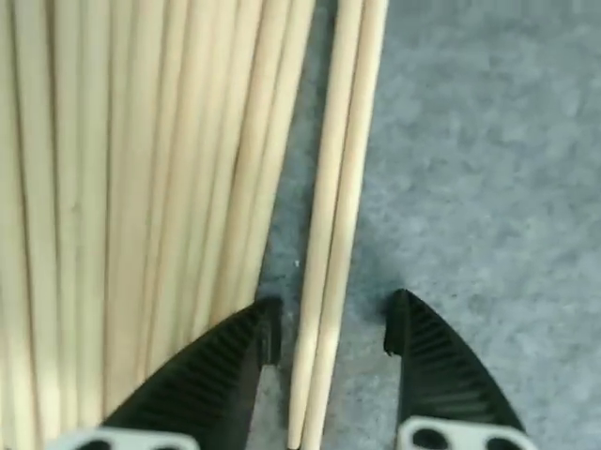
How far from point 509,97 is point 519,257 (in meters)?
0.05

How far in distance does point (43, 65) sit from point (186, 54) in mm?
35

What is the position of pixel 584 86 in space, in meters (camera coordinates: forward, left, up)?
(0.129, -0.083, 0.042)

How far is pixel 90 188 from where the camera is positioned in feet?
0.38

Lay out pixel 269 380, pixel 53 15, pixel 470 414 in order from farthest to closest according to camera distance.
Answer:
pixel 269 380 > pixel 53 15 > pixel 470 414

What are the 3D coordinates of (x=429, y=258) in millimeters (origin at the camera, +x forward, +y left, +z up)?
(139, -39, -11)

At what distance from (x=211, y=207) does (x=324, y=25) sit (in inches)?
2.44

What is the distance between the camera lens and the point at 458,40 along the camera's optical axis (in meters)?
0.12

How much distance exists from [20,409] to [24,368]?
14 millimetres

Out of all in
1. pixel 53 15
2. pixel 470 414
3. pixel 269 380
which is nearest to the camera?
pixel 470 414

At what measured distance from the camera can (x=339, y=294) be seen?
13.7 cm

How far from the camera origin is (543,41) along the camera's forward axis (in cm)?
12.6

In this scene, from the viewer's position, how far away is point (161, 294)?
0.13 m

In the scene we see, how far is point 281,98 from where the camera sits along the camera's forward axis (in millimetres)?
119

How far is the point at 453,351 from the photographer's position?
0.316 feet

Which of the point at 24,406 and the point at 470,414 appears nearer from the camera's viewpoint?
the point at 470,414

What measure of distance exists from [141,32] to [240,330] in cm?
8.0

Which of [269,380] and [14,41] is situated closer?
[14,41]

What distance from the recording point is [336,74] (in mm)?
122

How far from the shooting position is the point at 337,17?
0.12 metres

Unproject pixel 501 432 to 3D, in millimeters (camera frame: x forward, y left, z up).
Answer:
(73, -33, -36)

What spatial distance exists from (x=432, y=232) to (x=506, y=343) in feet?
0.17
